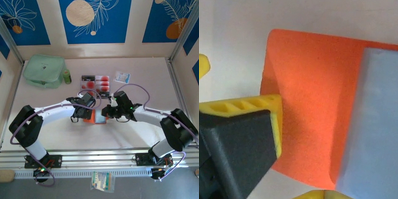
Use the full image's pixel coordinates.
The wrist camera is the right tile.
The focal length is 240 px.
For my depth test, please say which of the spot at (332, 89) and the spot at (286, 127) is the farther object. the spot at (286, 127)
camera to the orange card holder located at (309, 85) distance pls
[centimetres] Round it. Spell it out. nineteen centimetres
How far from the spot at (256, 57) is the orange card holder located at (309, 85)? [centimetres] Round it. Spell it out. nine centimetres
